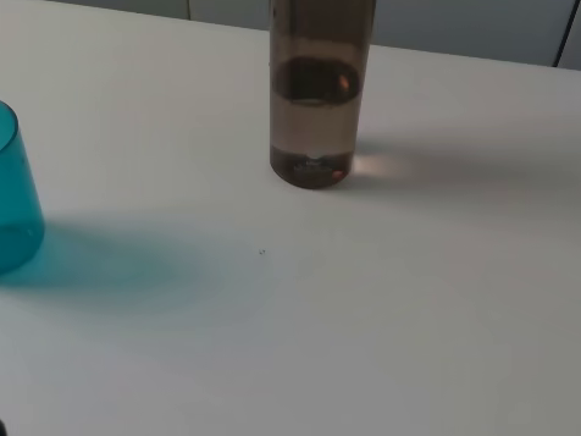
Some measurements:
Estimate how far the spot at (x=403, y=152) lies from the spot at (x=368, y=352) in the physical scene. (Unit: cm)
18.0
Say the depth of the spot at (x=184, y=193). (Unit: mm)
503
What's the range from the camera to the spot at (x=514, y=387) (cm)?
40.6
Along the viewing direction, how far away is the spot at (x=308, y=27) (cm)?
41.0
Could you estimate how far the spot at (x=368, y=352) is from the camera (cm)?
41.8
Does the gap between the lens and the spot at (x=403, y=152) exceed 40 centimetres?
Yes
